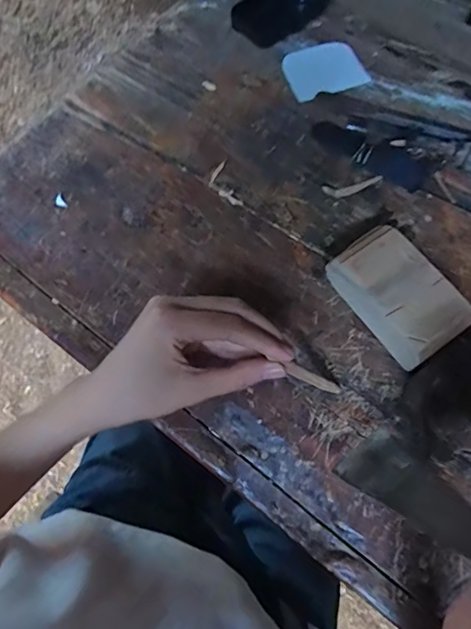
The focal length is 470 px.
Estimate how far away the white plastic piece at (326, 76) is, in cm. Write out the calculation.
Edge pixels: (286, 80), (359, 59)
True size ~ 7.6 cm
Size in the image = sqrt((359 - 286)**2 + (80 - 59)**2) = 76 px
Depth = focal length * true size / size in the image = 470 * 7.6 / 76 = 47.0 cm
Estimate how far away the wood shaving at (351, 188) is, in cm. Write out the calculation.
Edge pixels: (321, 190), (382, 179)
True size ~ 5.6 cm
Size in the image = sqrt((382 - 321)**2 + (190 - 179)**2) = 62 px
Depth = focal length * true size / size in the image = 470 * 5.6 / 62 = 42.5 cm
